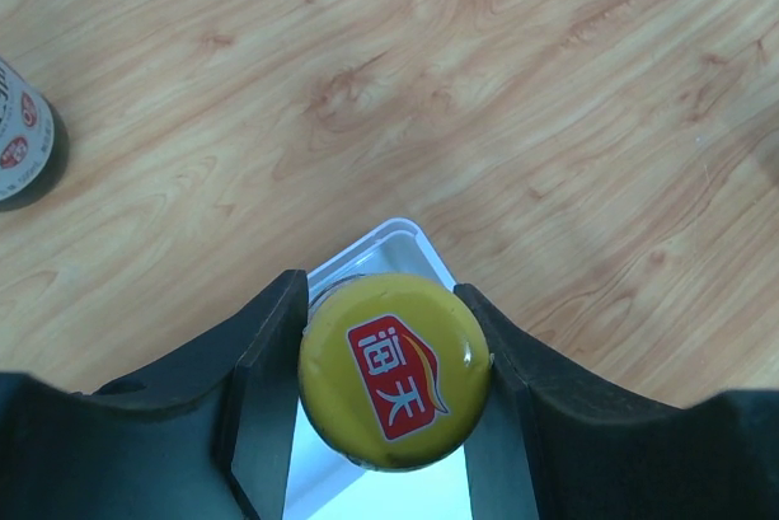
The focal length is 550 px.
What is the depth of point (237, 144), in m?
0.289
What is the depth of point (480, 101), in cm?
31.9
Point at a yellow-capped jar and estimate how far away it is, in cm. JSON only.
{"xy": [397, 361], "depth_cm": 9.4}
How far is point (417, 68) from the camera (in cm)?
31.6
